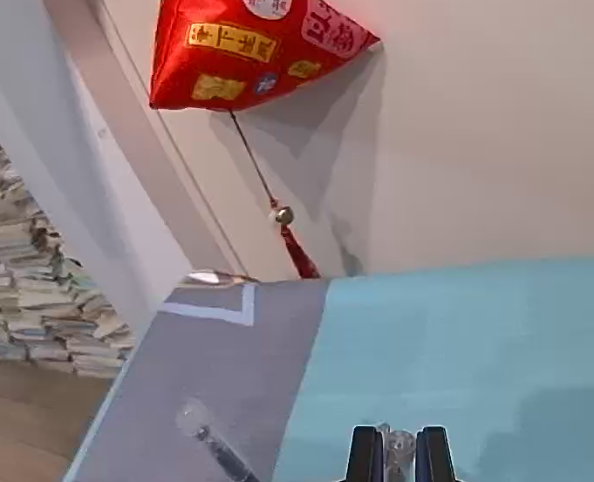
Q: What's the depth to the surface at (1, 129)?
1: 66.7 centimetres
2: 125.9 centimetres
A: 1: 66.7 centimetres
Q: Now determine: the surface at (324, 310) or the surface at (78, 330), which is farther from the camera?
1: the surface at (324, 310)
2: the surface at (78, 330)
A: 2: the surface at (78, 330)
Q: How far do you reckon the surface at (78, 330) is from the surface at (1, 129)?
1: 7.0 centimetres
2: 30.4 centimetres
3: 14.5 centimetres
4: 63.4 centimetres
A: 4: 63.4 centimetres
